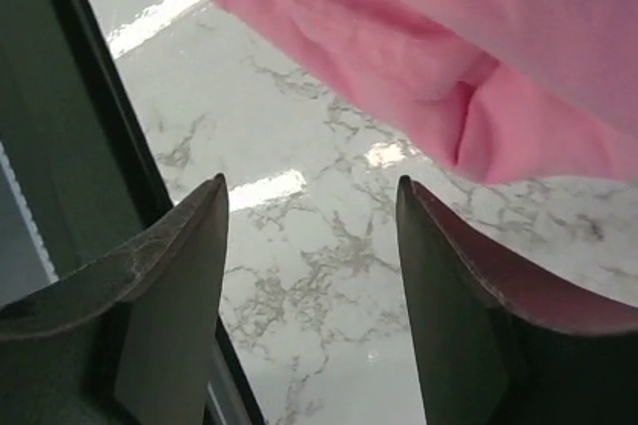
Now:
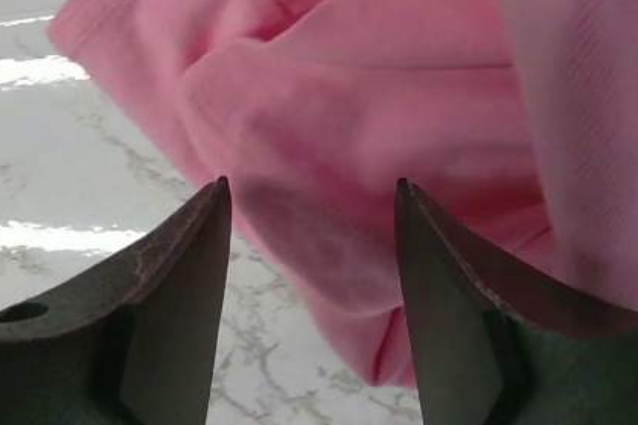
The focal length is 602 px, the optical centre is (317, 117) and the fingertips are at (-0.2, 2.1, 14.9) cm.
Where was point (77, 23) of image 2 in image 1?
out of view
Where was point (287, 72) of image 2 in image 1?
out of view
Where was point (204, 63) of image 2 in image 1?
out of view
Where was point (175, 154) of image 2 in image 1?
[297, 51]
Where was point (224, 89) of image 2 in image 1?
out of view
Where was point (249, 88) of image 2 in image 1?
out of view
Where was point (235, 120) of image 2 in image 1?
out of view
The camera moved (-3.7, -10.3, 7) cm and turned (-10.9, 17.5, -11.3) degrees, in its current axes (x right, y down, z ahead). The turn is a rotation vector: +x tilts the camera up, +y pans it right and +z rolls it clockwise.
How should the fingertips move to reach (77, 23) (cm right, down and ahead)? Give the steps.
In image 1: out of view, so can't triangulate
Depth: about 16.6 cm
Right of the camera = (x - centre x) * depth / focal length = (77 - 317) * 16.6 / 602 = -6.6 cm
Down from the camera = (y - centre y) * depth / focal length = (23 - 117) * 16.6 / 602 = -2.6 cm
Offset = (right, down, depth) - fingertips = (-6.6, -2.6, 16.6) - (-0.2, 2.1, 14.9) = (-6.4, -4.7, 1.7) cm
Between the fingers? no
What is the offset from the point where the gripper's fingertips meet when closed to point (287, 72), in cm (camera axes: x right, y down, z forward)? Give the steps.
In image 1: out of view, so can't triangulate
Depth: about 15.4 cm
Right of the camera = (x - centre x) * depth / focal length = (287 - 317) * 15.4 / 602 = -0.8 cm
Down from the camera = (y - centre y) * depth / focal length = (72 - 117) * 15.4 / 602 = -1.2 cm
Offset = (right, down, depth) - fingertips = (-0.8, -1.2, 15.4) - (-0.2, 2.1, 14.9) = (-0.6, -3.3, 0.5) cm
Between the fingers? no
